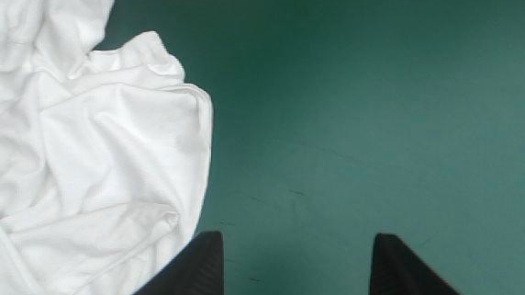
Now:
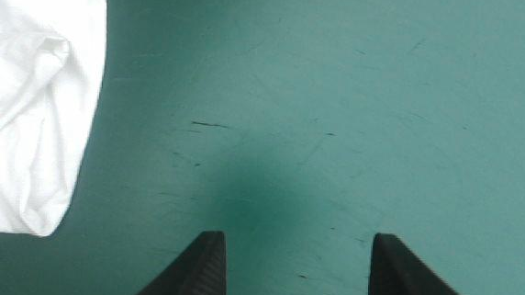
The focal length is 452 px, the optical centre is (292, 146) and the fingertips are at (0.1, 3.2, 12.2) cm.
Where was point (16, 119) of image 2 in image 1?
[127, 260]
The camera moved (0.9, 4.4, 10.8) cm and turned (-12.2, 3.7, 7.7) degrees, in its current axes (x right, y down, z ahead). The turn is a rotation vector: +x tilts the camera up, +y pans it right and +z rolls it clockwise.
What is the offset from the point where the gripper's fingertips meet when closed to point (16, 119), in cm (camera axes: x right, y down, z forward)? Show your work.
Match in image 1: (127, 260)
Lens distortion: small
With the camera's turn undone = (127, 260) rotated by (12.2, -3.7, -7.7) degrees = (110, 186)
Parallax in x = 110 − 16 = 94 px
Pixels from centre = 110 − 292 = -182 px
Depth = (focal length × move right − pixels from centre × move ahead) / parallax = (452 × 0.9 − (-182) × 10.8) / 94 = (406.8 − (-1965.6)) / 94 = 2372.4 / 94 = 25.2 cm
Right of the camera = (x − centre x) × depth / focal length = (16 − 292) × 25.2 / 452 = -15.4 cm
Down from the camera = (y − centre y) × depth / focal length = (119 − 146) × 25.2 / 452 = -1.5 cm
From the fingertips = (right, down, depth) − fingertips = (-15.4, -1.5, 25.2) − (0.1, 3.2, 12.2) = (-15.5, -4.7, 13.0) cm
Between the fingers? no
